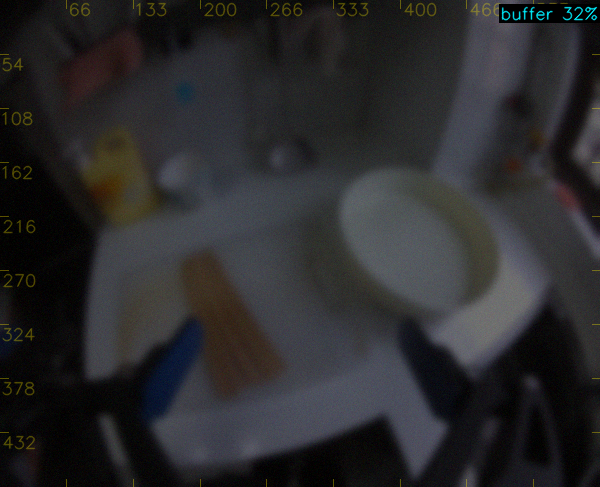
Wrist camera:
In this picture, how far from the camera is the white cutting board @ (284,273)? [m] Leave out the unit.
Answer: 0.37
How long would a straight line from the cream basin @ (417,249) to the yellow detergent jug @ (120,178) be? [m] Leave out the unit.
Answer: 0.58
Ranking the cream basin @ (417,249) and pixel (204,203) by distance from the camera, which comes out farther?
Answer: pixel (204,203)
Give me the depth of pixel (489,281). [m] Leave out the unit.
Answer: 0.29
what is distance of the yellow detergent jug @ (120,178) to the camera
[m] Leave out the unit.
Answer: 0.38
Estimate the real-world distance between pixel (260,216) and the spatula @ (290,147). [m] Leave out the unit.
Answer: 0.17
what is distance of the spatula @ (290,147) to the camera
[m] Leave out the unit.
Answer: 0.49
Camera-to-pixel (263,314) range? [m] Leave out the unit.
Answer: 0.33
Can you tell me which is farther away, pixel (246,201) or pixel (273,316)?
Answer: pixel (246,201)
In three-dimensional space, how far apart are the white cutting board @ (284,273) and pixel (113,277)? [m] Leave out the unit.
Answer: 0.36
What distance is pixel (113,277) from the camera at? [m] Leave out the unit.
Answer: 0.39
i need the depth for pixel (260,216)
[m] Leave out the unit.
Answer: 0.46
